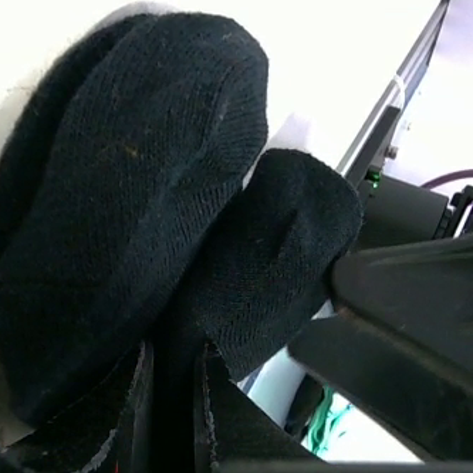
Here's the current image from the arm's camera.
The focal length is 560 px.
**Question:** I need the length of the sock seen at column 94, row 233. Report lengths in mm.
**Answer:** 71 mm

